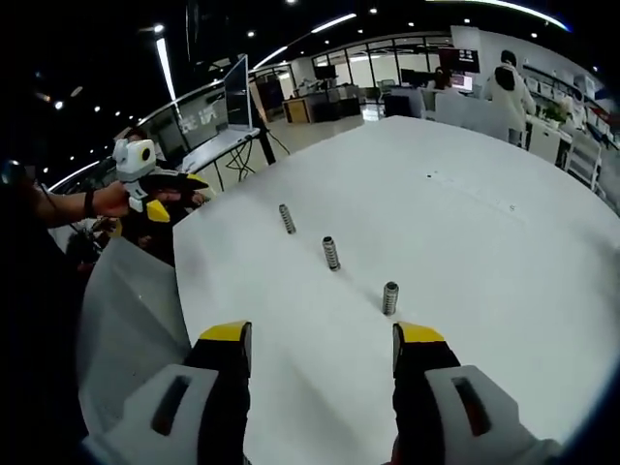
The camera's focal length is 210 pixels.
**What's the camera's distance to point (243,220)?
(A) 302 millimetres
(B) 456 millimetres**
(B)

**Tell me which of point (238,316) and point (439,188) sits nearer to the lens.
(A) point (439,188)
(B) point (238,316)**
(B)

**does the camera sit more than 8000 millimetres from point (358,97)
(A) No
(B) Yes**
(A)

